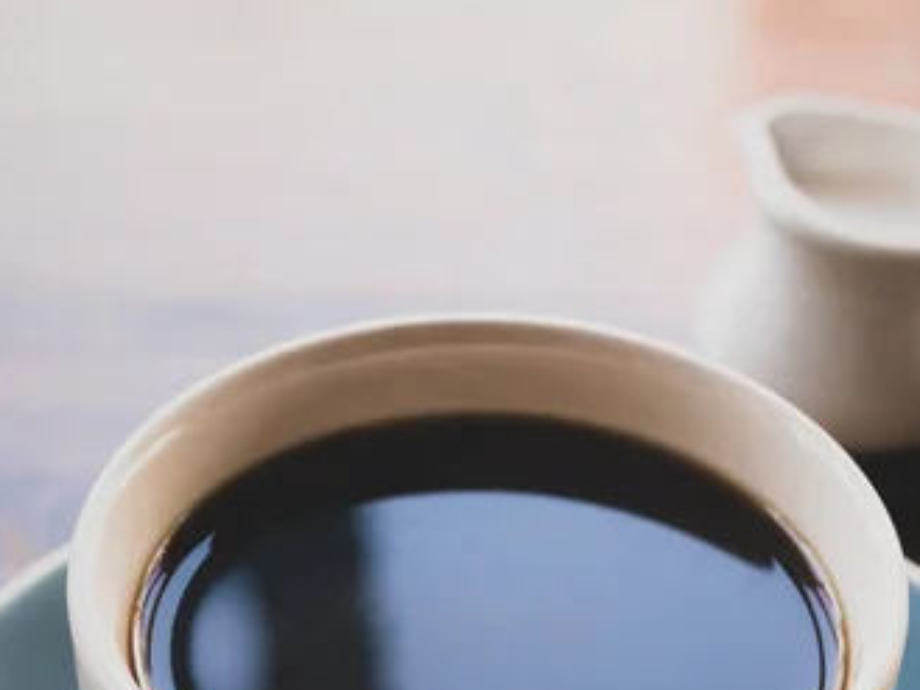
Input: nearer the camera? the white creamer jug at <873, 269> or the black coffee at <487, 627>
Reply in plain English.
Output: Comparing the white creamer jug at <873, 269> with the black coffee at <487, 627>, the nearer to the camera is the black coffee.
